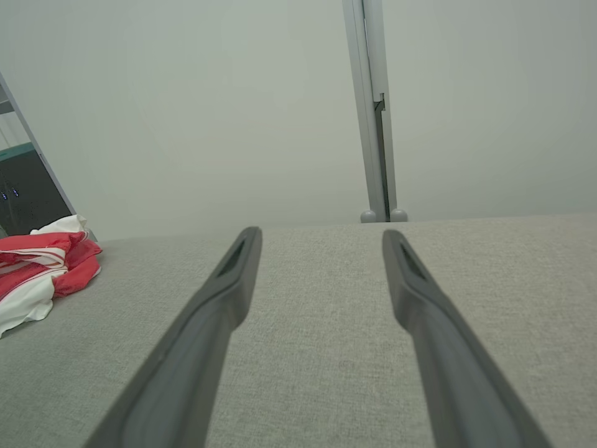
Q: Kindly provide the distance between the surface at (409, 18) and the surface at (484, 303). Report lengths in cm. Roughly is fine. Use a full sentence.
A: The straight-line distance between the surface at (409, 18) and the surface at (484, 303) is 51 cm.
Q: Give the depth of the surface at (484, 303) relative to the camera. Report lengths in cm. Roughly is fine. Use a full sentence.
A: The z-distance from the camera to the surface at (484, 303) is 24 cm.
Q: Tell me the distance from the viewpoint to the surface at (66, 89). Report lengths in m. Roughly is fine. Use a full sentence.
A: The surface at (66, 89) lies at roughly 0.83 m from the camera.
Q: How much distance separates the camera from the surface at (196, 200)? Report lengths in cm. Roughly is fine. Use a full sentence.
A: The surface at (196, 200) is at a depth of 87 cm.
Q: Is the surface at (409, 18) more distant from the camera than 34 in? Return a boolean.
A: False
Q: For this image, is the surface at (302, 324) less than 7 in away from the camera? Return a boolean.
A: False
